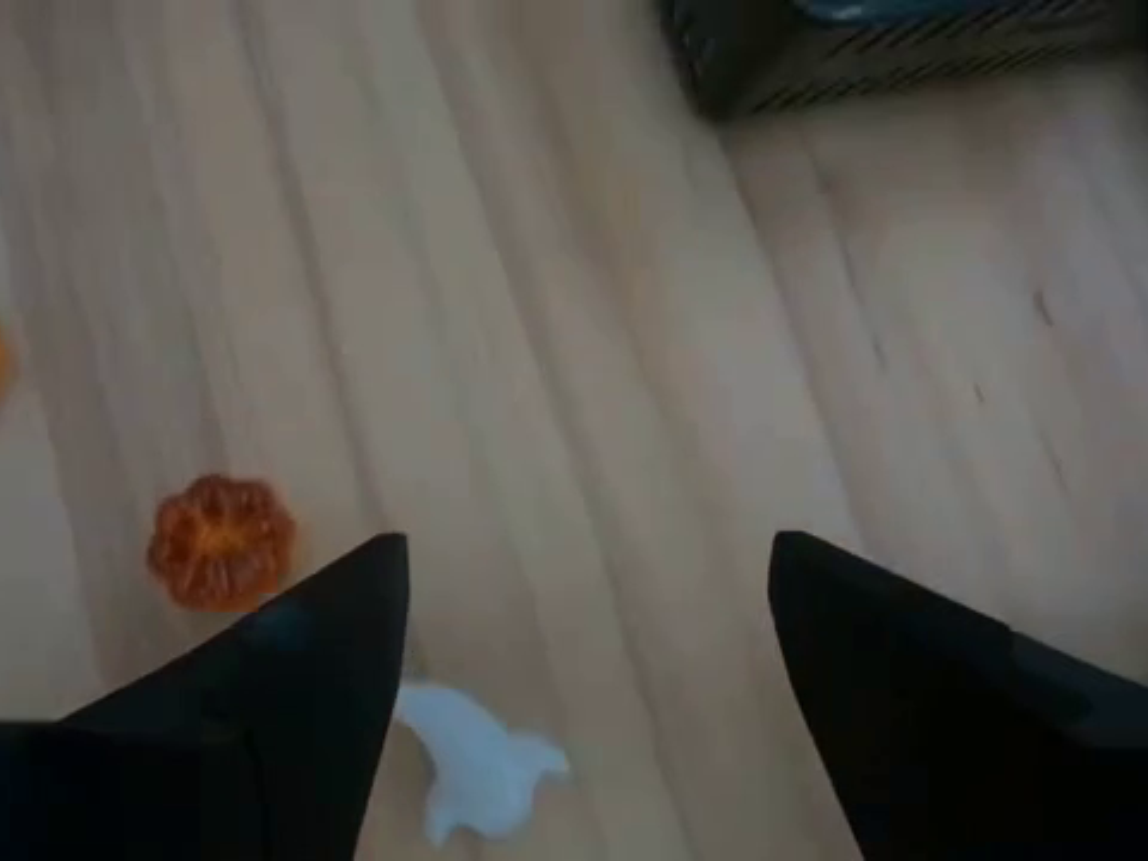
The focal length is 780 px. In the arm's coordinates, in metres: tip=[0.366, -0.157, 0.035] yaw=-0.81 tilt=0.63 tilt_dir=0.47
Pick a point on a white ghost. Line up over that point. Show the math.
White ghost: pixel (493, 761)
Going straight down, the gripper lands at: (527, 580)
Error right in the picture ≈ -0.006 m
Error up in the picture ≈ -0.033 m
Picture right, in the arm's axes = (cos(yaw), sin(yaw)) = (cos(-0.81), sin(-0.81)) = (0.689, -0.724)
Picture up, in the arm's axes = (-sin(yaw), cos(yaw)) = (0.724, 0.689)
Move = error right * picture right + error up * picture up = -0.006 * (0.689, -0.724) + (-0.033) * (0.724, 0.689) = (-0.028, -0.018) m
Target = tip + move = (0.366, -0.157) + (-0.028, -0.018) = (0.338, -0.175) m
Distance to move = sqrt((-0.028)^2 + (-0.018)^2) = 0.033 m
Lined up before moving (within 0.02 m)? 0.033 >= 0.02, so no
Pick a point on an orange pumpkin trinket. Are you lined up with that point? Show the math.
Orange pumpkin trinket: pixel (223, 541)
Going straight down, the gripper lands at: (527, 580)
Error right in the picture ≈ -0.054 m
Error up in the picture ≈ 0.004 m
Picture right, in the arm's axes = (cos(yaw), sin(yaw)) = (cos(-0.81), sin(-0.81)) = (0.689, -0.724)
Picture up, in the arm's axes = (-sin(yaw), cos(yaw)) = (0.724, 0.689)
Move = error right * picture right + error up * picture up = -0.054 * (0.689, -0.724) + 0.004 * (0.724, 0.689) = (-0.034, 0.042) m
Target = tip + move = (0.366, -0.157) + (-0.034, 0.042) = (0.332, -0.115) m
Distance to move = sqrt((-0.034)^2 + 0.042^2) = 0.054 m
Lined up (within 0.02 m)? 0.054 >= 0.02, so no
